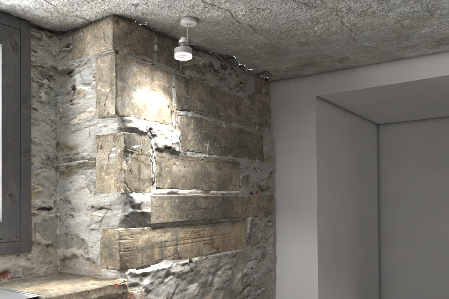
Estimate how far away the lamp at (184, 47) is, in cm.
191.1
